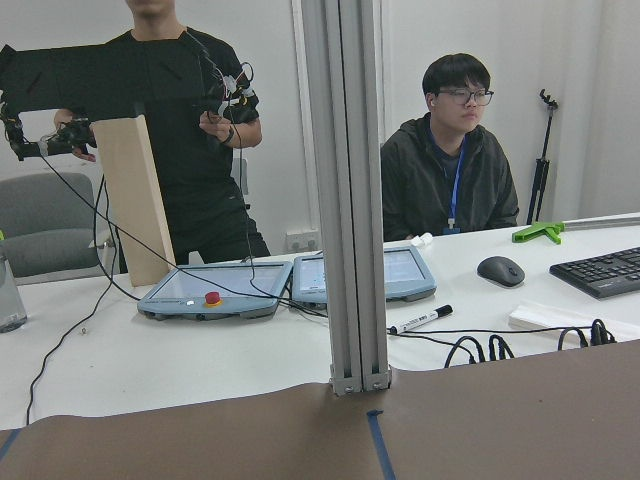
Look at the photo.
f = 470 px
the spot at (574, 117) vs the spot at (12, 115) closest = the spot at (12, 115)
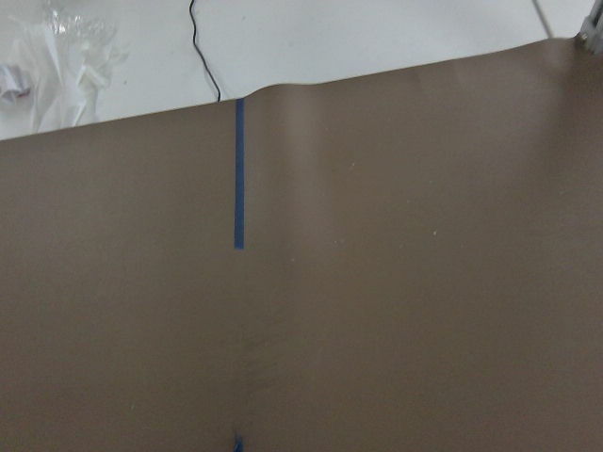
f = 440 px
the spot at (253, 390) vs the spot at (244, 141) closest = the spot at (253, 390)
